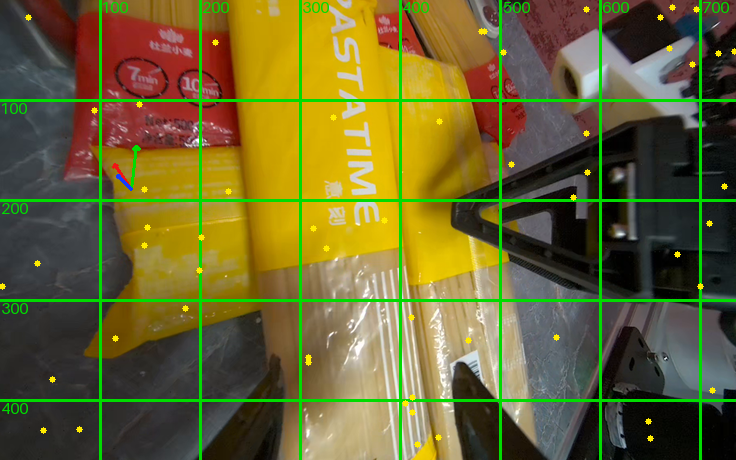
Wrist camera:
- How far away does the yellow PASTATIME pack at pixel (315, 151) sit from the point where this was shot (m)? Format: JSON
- {"value_m": 0.131}
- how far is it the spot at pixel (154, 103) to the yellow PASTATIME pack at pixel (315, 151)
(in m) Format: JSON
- {"value_m": 0.085}
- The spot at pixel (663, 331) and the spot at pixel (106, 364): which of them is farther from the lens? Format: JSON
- {"value": "spot at pixel (663, 331)"}
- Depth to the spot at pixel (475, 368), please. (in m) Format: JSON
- {"value_m": 0.167}
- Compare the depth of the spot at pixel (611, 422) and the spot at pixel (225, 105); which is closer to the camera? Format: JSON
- {"value": "spot at pixel (225, 105)"}
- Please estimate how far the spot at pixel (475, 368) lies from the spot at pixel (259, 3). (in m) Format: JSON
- {"value_m": 0.220}
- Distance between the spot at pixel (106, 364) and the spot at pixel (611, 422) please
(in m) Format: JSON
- {"value_m": 0.376}
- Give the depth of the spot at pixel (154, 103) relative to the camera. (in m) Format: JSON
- {"value_m": 0.135}
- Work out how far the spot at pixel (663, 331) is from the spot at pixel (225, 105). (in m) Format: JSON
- {"value_m": 0.534}
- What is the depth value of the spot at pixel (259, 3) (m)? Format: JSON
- {"value_m": 0.131}
